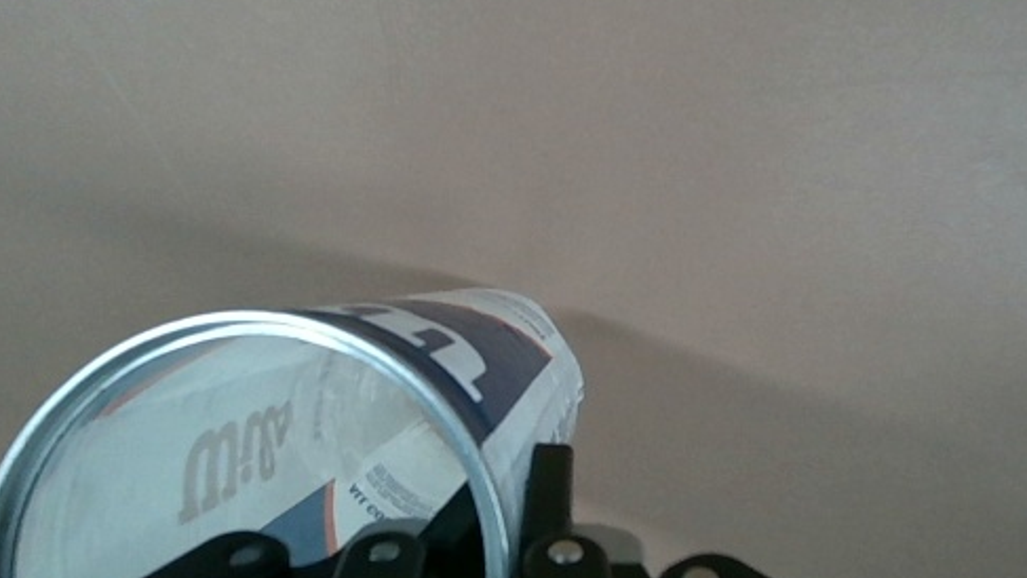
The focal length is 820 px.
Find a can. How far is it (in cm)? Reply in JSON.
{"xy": [300, 427], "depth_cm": 21.3}
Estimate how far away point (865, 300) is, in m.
0.34
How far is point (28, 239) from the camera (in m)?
0.36
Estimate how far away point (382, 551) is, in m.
0.12
